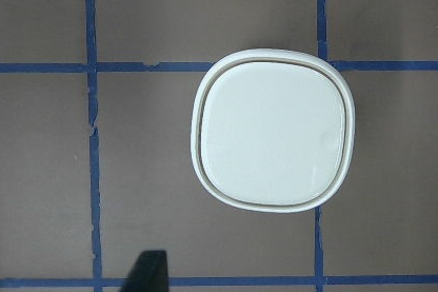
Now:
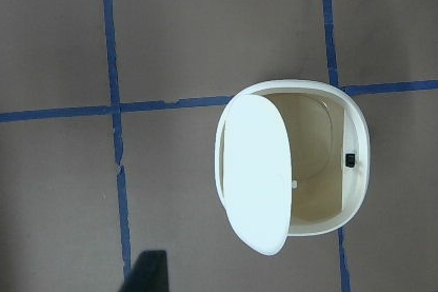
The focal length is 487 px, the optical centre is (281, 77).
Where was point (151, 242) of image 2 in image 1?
[121, 208]
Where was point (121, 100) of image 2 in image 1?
[98, 59]
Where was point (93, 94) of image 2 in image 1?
[68, 50]
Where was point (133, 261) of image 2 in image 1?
[102, 226]
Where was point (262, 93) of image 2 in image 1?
[247, 61]
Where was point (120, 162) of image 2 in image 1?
[94, 124]
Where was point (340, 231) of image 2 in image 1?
[317, 209]
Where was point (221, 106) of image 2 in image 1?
[202, 73]
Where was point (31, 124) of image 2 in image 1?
[0, 78]
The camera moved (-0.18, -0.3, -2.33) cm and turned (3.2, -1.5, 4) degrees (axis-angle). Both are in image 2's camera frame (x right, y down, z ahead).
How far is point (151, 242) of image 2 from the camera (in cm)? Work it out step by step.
Same point in image 1: (121, 208)
Lens distortion: small
With the camera's turn undone = (121, 208) rotated by (-3.2, 1.5, -4) degrees = (143, 247)
Shift in x = 143 - 151 = -8 px, too small to triangulate
Depth ≈ 55.1 cm
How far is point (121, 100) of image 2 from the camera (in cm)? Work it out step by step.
Same point in image 1: (98, 59)
Lens distortion: small
With the camera's turn undone = (98, 59) rotated by (-3.2, 1.5, -4) degrees = (113, 98)
Shift in x = 113 - 121 = -8 px, too small to triangulate
Depth ≈ 54.4 cm
